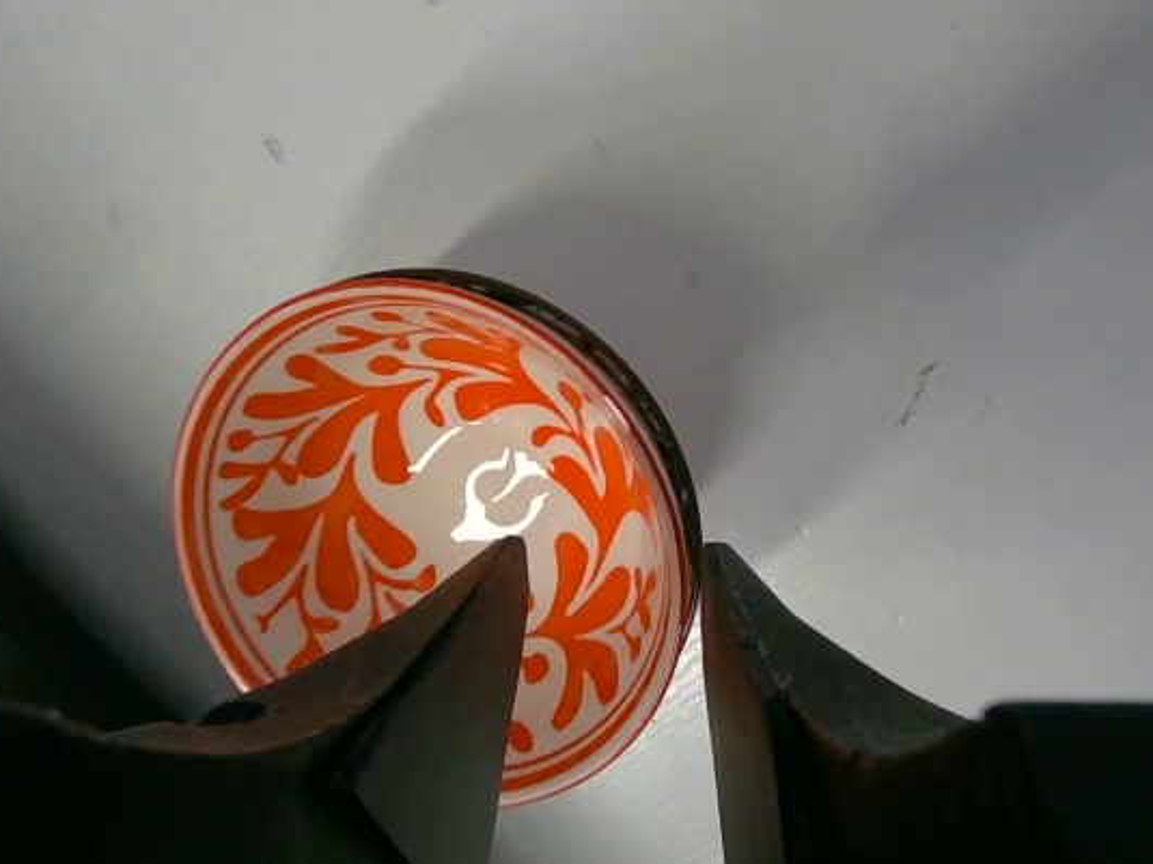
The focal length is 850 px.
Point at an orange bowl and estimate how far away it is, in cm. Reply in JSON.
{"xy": [404, 419], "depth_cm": 21.1}
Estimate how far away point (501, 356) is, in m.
0.192
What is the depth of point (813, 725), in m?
0.071
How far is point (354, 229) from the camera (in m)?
0.228
